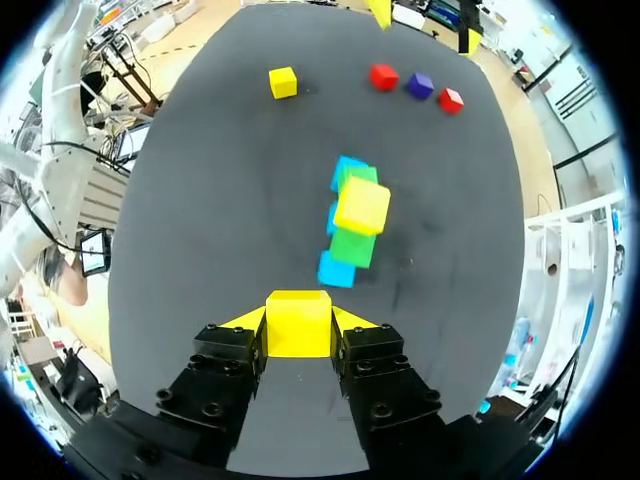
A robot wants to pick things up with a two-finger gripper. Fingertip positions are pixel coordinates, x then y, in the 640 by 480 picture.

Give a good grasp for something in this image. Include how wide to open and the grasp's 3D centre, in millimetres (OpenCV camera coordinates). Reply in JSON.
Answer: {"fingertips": [[263, 90], [302, 83]], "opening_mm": 53, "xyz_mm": [-32, -198, 236]}

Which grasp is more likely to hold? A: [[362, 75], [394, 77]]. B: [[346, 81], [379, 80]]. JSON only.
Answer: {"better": "A", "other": "finger_hits_object"}

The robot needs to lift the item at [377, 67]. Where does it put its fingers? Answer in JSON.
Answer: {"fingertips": [[371, 84], [400, 87]]}

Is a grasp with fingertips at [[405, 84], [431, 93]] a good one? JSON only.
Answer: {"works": true}

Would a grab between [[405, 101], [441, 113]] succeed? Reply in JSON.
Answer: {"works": false, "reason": "misses"}

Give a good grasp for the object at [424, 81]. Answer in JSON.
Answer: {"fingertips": [[400, 82], [435, 95]]}

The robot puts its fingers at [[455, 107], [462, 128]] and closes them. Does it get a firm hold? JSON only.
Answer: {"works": false, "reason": "finger_hits_object"}

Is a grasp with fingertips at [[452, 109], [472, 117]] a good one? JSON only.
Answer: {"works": false, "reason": "finger_hits_object"}

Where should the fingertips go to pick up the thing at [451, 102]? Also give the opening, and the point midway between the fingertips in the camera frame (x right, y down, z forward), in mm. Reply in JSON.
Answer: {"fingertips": [[433, 85], [462, 123]], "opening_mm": 85, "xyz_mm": [242, -222, 250]}

